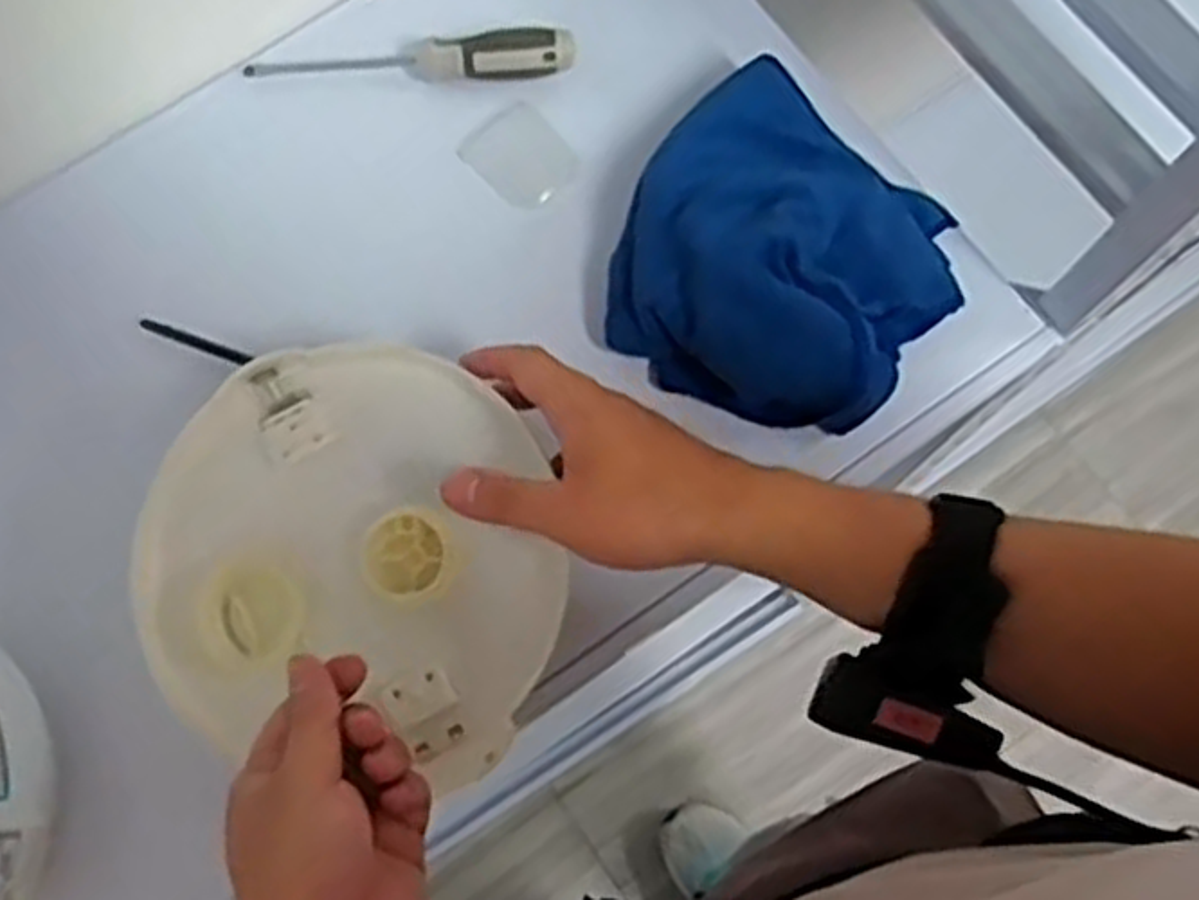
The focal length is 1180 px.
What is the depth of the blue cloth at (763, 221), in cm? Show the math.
Opposite edges: (647, 162), (898, 384)
Actual span parallel to the image plane ≈ 17.1 cm
Apparent span = sqrt((898 - 647)^2 + (384 - 162)^2) = 335 px
Depth = focal length * actual span / apparent span = 1180 * 17.1 / 335 = 60.2 cm
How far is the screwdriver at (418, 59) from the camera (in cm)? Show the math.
Opposite edges: (247, 65), (576, 57)
Actual span parallel to the image plane ≈ 18.7 cm
Apparent span = sqrt((576 - 247)^2 + (65 - 57)^2) = 329 px
Depth = focal length * actual span / apparent span = 1180 * 18.7 / 329 = 67.1 cm
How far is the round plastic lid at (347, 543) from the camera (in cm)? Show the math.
Opposite edges: (433, 353), (436, 797)
Actual span parallel to the image plane ≈ 21.2 cm
Apparent span = sqrt((436 - 433)^2 + (797 - 353)^2) = 444 px
Depth = focal length * actual span / apparent span = 1180 * 21.2 / 444 = 56.3 cm
